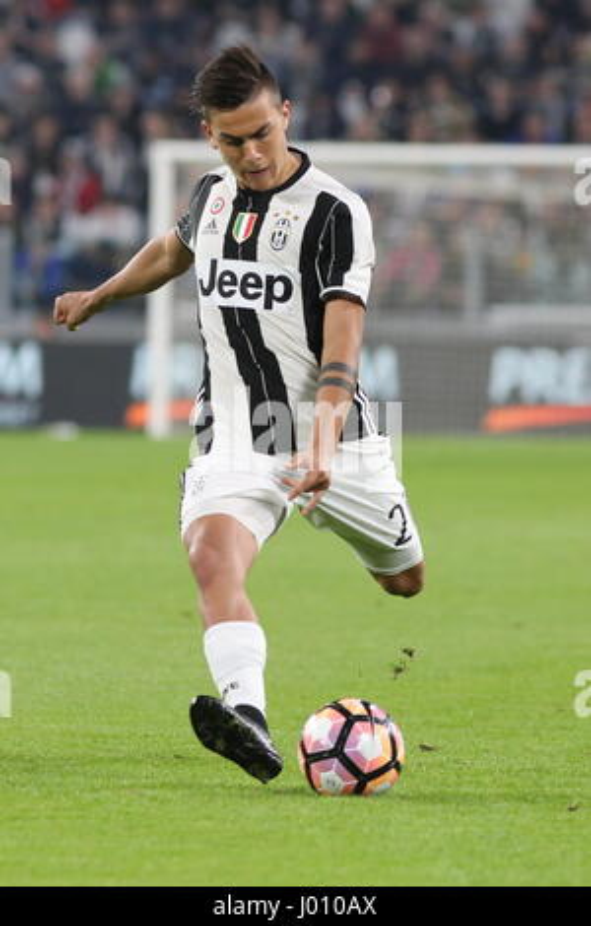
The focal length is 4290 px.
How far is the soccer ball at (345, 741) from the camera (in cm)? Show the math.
Opposite edges: (298, 746), (405, 746)
Physical size ≈ 31.1 cm
Apparent size = 405 - 298 = 107 px
Distance from the camera = focal length × physical size / apparent size = 4290 × 31.1 / 107 = 1246.9 cm
